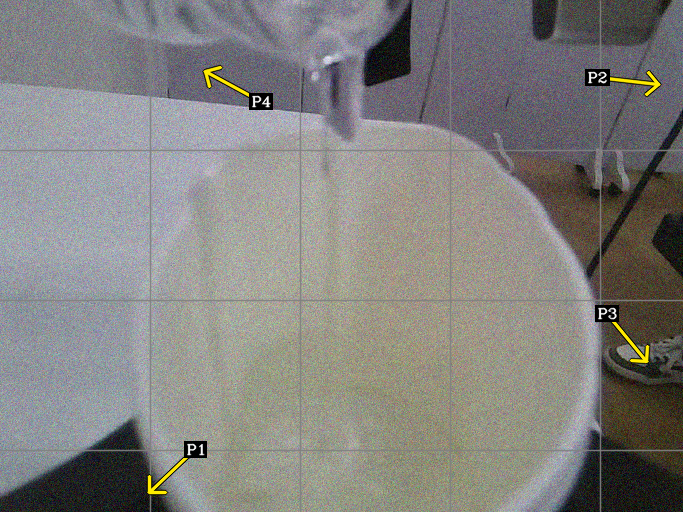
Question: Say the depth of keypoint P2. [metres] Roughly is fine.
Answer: Approximately 1.9 m.

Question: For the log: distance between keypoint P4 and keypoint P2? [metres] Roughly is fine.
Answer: It's about 1.6 m.

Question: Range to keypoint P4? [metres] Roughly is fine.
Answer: 1.5 m.

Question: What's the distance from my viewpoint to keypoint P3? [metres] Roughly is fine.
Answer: That's 1.3 m.

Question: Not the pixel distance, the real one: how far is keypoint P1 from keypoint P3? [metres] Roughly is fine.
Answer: That's roughly 1.5 m.

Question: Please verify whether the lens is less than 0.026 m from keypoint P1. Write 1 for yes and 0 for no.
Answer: 0

